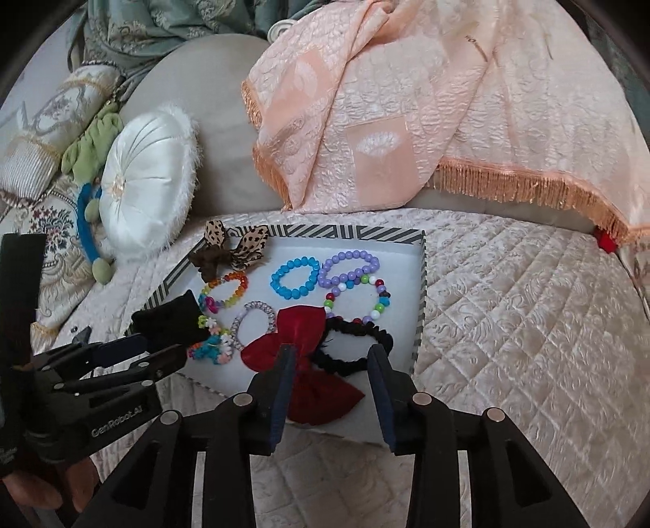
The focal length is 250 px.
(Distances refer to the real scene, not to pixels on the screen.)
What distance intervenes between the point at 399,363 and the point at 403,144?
0.29m

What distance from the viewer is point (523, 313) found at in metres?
0.20

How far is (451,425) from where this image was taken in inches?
2.43

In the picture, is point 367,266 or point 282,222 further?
point 282,222

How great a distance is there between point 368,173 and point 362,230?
125 millimetres

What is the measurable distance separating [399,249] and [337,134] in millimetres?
216

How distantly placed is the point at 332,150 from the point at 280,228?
0.16 meters

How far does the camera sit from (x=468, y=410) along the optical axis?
15.7cm

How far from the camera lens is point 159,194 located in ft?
1.28

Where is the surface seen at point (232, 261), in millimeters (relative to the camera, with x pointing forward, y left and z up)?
(331, 132, 37)

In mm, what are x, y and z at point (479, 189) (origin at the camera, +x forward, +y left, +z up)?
(296, -222, 145)

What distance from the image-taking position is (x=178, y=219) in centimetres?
42.7

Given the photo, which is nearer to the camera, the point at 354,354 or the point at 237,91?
the point at 354,354

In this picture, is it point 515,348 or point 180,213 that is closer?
point 515,348

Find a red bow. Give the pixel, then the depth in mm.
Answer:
(300, 329), 214 mm

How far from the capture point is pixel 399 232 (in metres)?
0.28

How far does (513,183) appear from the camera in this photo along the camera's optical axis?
10.51 inches

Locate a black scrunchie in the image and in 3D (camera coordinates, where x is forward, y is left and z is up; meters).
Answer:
(357, 331), at (0.222, -0.027, -0.038)

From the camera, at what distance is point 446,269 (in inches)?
10.57
